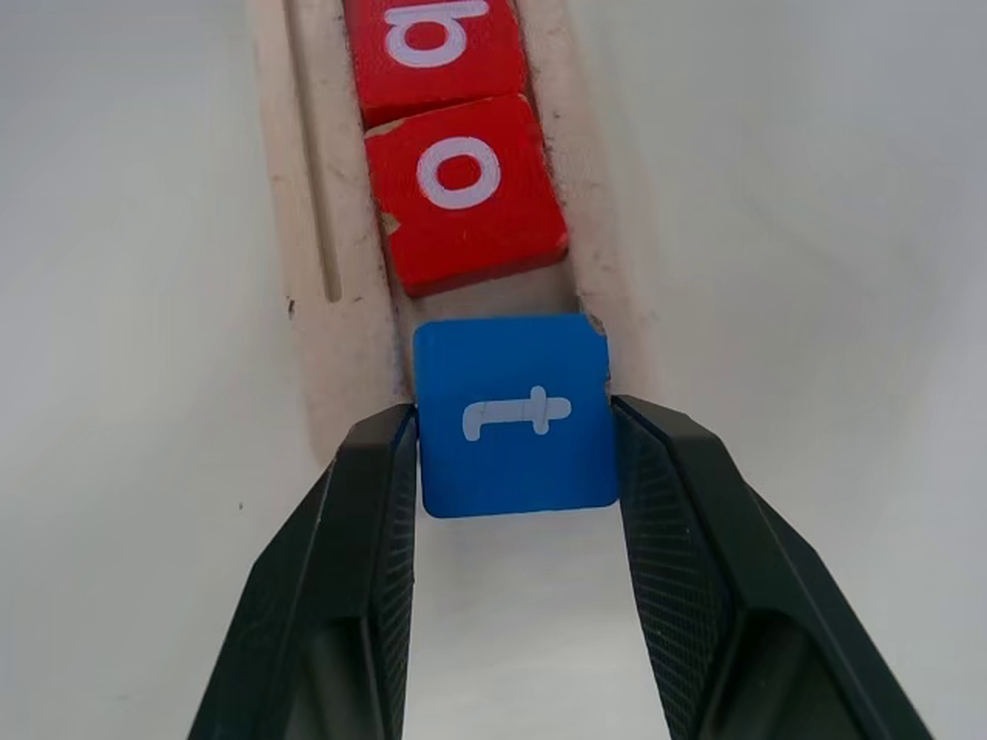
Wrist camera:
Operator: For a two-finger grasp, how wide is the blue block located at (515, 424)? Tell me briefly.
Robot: Around 2.9 centimetres across.
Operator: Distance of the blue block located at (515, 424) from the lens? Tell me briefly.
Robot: The camera is 9.4 centimetres from the blue block located at (515, 424).
